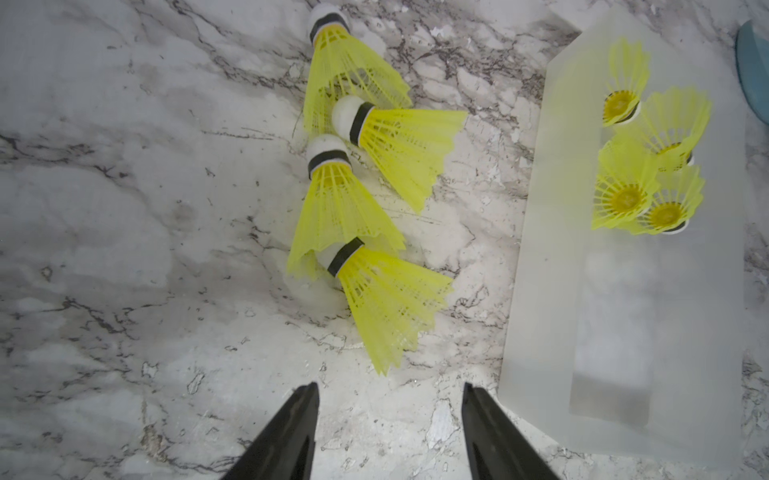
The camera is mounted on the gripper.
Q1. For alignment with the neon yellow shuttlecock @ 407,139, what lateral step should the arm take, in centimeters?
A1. 1.1 centimeters to the right

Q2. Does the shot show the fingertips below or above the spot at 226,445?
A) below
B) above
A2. B) above

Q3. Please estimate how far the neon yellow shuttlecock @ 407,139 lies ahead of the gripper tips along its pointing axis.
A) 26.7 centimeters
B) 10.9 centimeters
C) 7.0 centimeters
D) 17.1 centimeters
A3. B) 10.9 centimeters

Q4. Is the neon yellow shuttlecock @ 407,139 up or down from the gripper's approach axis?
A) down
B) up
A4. B) up

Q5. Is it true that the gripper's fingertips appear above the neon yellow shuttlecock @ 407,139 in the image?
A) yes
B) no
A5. B) no

